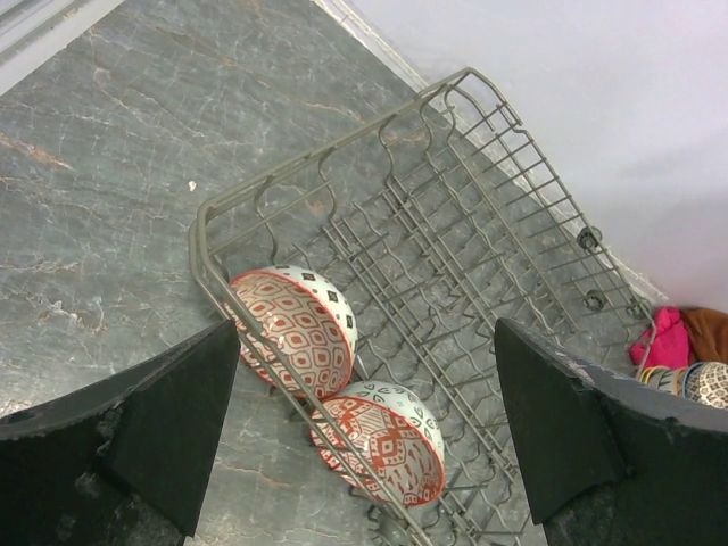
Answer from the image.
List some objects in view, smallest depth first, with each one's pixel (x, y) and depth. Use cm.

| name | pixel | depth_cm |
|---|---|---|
| patterned cup | [298, 309] | 35.2 |
| patterned cup | [390, 427] | 39.9 |
| metal wire dish rack | [439, 218] | 57.1 |
| pink cloth | [670, 347] | 75.5 |

